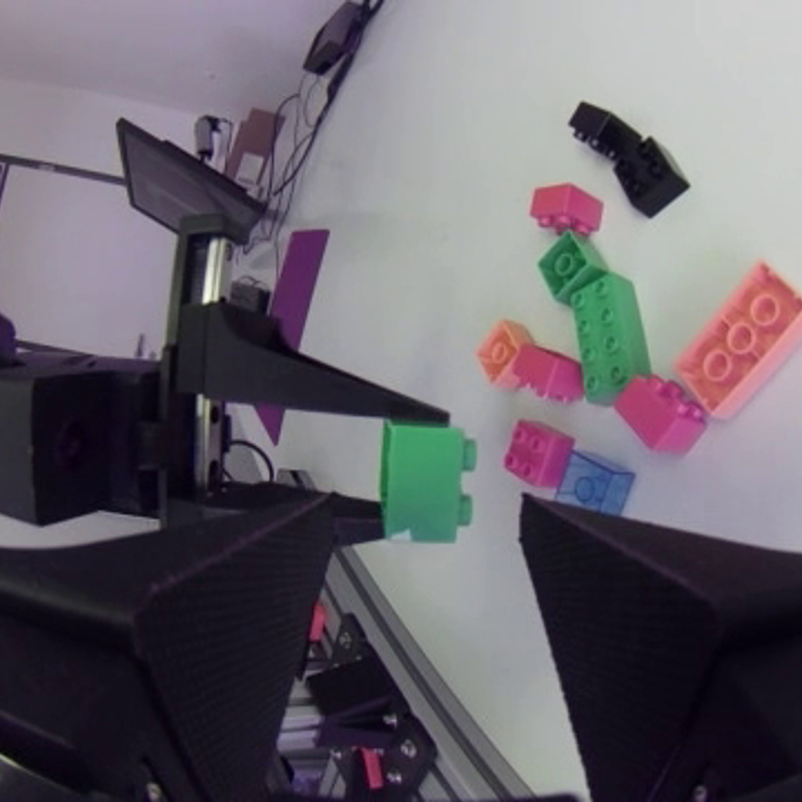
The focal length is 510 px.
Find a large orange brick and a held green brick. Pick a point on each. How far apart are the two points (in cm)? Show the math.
Large orange brick: pixel (747, 337), depth ≈ 18.3 cm
Held green brick: pixel (426, 482), depth ≈ 14.7 cm
Offset in the image plane ≈ 14.1 cm
Depth offset = 18.3 − 14.7 = 3.6 cm
Distance = √(offset in the image plane² + depth offset²) = √(14.1² + 3.6²) = 14.6 cm
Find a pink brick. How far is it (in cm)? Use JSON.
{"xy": [564, 210], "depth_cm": 27.1}
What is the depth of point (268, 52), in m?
1.33
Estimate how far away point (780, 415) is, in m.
0.18
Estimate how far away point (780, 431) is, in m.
0.18
